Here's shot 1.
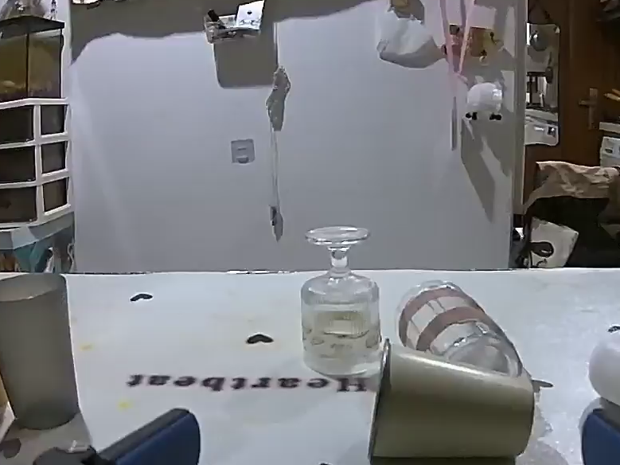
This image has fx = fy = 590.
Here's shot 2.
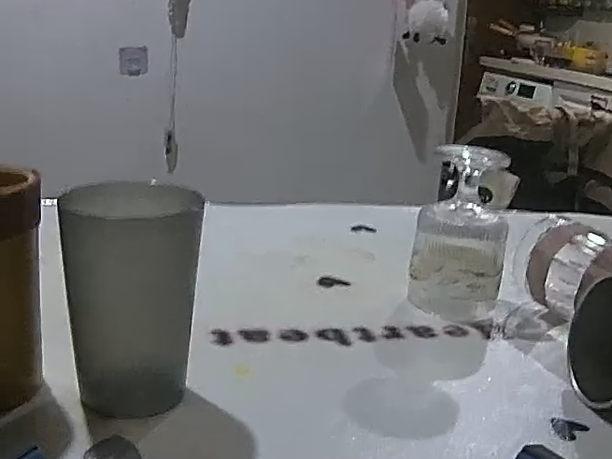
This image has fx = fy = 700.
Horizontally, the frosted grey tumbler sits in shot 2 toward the left.
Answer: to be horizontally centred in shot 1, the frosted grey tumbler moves right.
